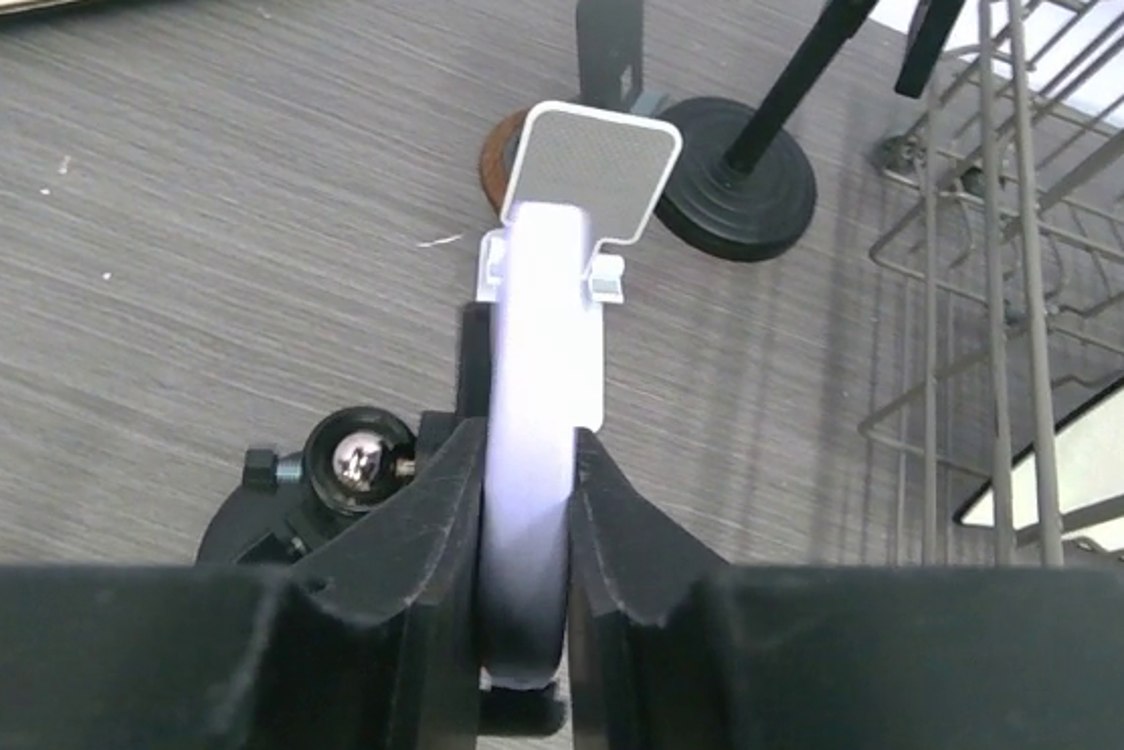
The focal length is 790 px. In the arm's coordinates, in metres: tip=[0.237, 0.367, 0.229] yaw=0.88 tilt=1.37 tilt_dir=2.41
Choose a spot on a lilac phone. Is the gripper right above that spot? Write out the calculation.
Lilac phone: pixel (550, 316)
Where the gripper would land: (523, 448)
Offset right in the picture ≈ -0.004 m
Offset up in the picture ≈ 0.005 m
Picture right, in the arm's axes = (cos(yaw), sin(yaw)) = (cos(0.88), sin(0.88)) = (0.637, 0.771)
Picture up, in the arm's axes = (-sin(yaw), cos(yaw)) = (-0.771, 0.637)
Move = offset right × picture right + offset up × picture up = -0.004 × (0.637, 0.771) + 0.005 × (-0.771, 0.637) = (-0.006, 0.000) m
Goal = tip + move = (0.237, 0.367) + (-0.006, 0.000) = (0.231, 0.367) m
Length of the move = √((-0.006)² + 0.000²) = 0.006 m
Lined up (within 0.02 m)? 0.006 < 0.02, so yes
